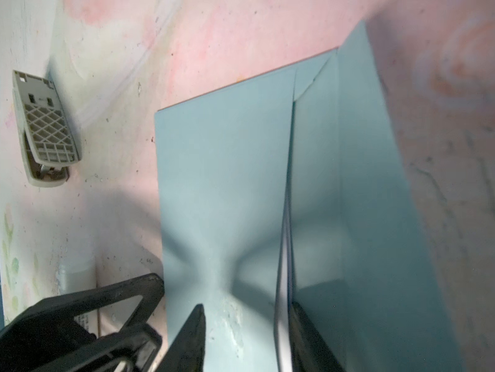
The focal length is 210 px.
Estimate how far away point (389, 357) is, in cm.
7.7
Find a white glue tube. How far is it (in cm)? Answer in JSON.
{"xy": [76, 274], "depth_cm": 18.1}
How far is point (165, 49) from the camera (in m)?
0.131
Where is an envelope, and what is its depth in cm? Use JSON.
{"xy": [285, 140], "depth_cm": 9.2}
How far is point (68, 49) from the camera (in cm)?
20.1
